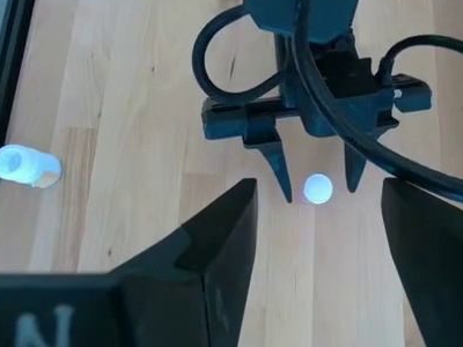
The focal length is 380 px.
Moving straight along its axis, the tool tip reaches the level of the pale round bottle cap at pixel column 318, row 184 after 20.8 cm.
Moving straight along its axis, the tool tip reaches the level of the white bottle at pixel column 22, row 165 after 20.5 cm.
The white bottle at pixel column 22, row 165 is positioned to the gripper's left.
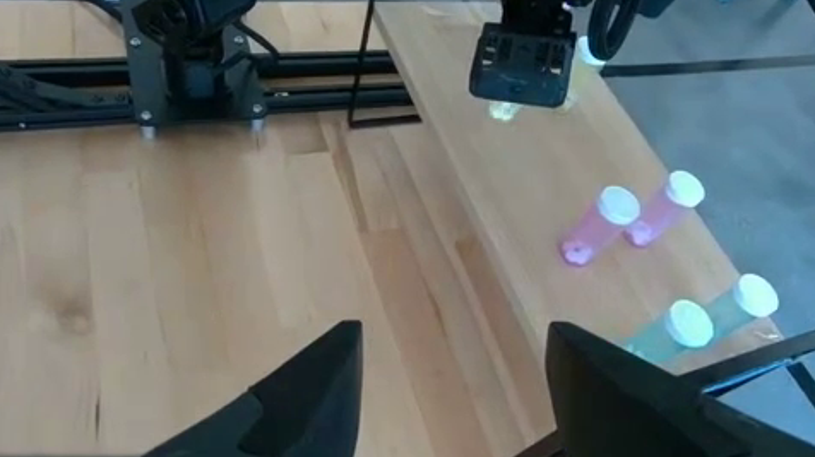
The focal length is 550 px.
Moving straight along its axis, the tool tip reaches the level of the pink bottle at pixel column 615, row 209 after 24.3 cm.
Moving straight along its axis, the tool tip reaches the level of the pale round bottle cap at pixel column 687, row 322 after 18.7 cm.
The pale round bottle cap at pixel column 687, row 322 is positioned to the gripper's right.
